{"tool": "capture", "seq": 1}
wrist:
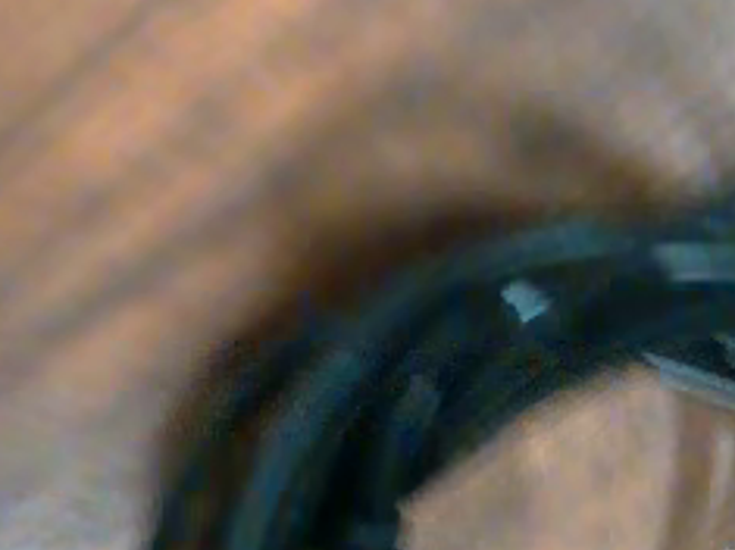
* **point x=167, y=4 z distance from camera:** 0.097 meters
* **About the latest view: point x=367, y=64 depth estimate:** 0.101 meters
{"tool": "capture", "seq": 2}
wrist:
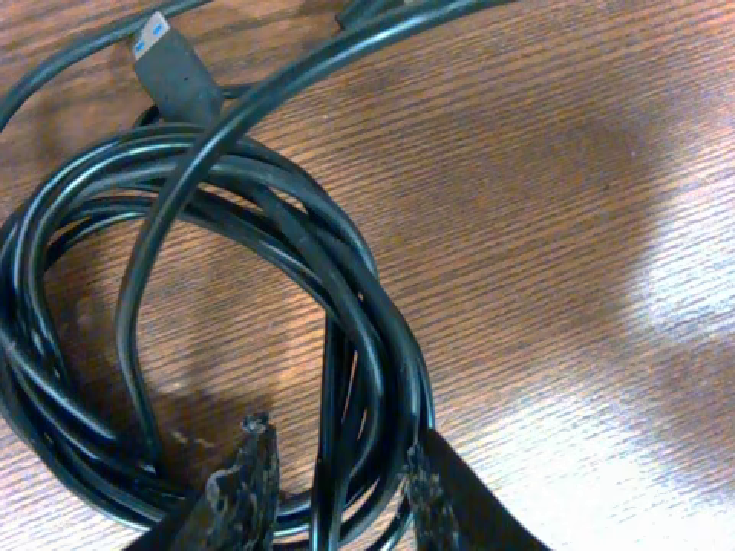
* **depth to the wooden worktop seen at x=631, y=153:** 0.150 meters
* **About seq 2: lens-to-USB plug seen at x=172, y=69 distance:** 0.115 meters
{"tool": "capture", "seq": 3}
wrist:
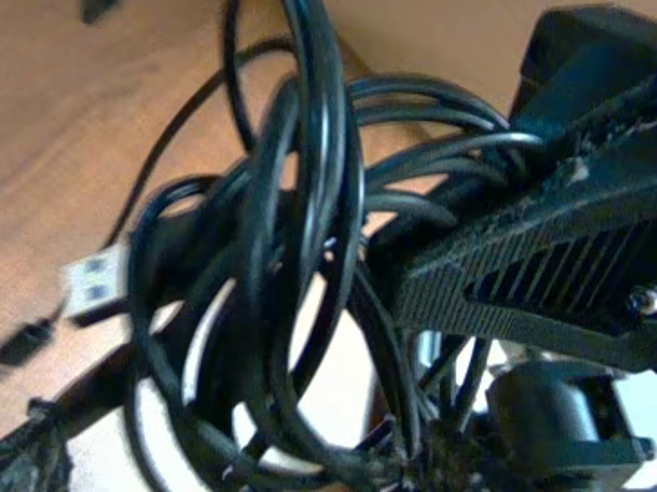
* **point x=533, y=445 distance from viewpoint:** 0.359 meters
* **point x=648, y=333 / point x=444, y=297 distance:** 0.054 meters
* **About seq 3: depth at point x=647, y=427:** 0.358 meters
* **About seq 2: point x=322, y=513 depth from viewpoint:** 0.106 meters
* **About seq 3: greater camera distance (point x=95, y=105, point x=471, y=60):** point x=471, y=60
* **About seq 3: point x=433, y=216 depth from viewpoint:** 0.111 meters
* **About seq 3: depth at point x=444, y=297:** 0.116 meters
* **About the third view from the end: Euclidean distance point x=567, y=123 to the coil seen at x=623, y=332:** 0.022 meters
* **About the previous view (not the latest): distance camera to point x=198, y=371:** 0.131 meters
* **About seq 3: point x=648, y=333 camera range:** 0.138 meters
